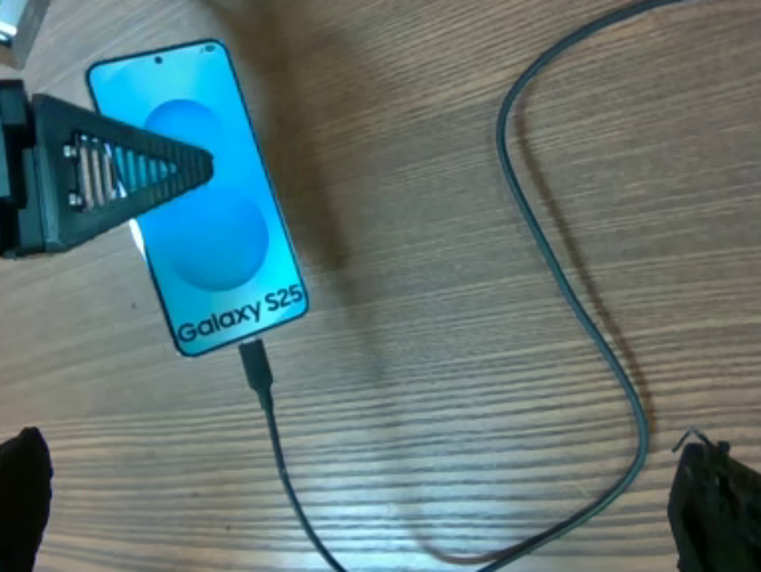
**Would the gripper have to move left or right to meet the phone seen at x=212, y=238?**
Left

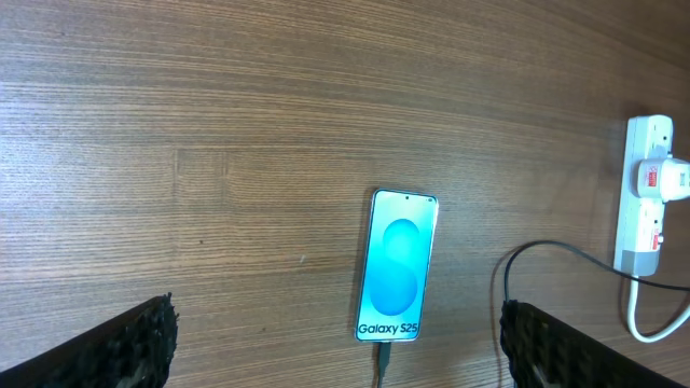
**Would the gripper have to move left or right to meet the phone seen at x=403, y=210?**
Right

